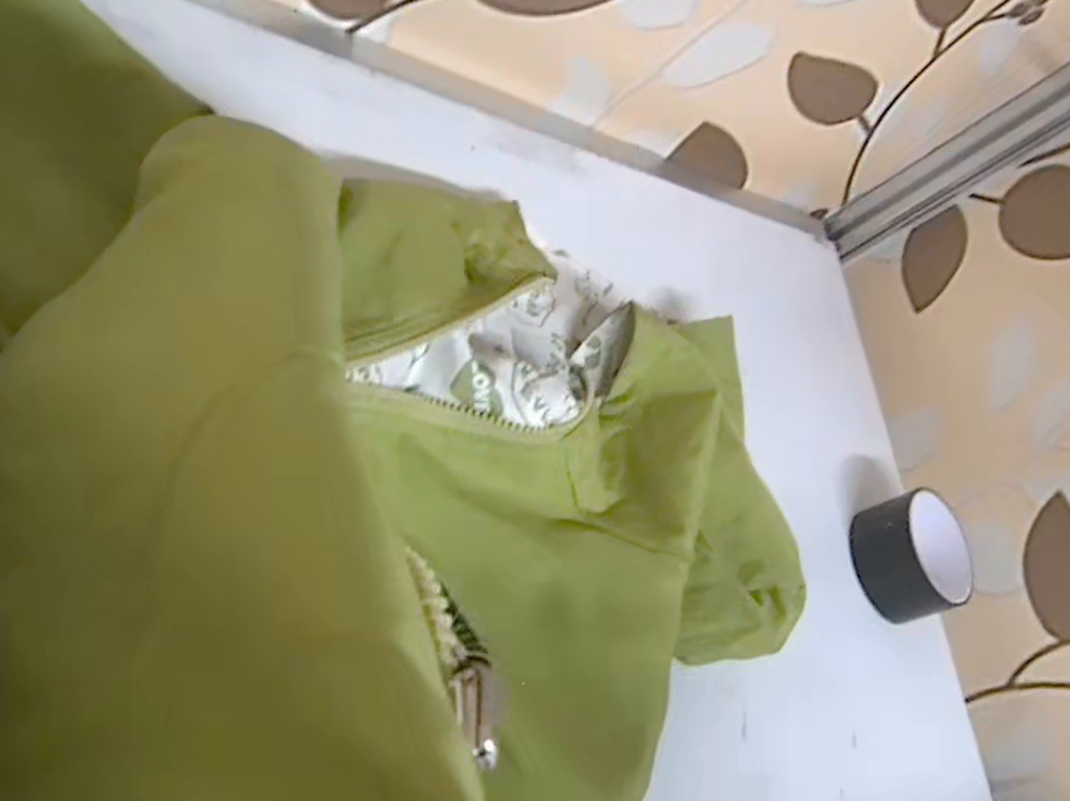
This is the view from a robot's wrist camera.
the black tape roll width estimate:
8.5 centimeters
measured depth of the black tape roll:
70.9 centimeters
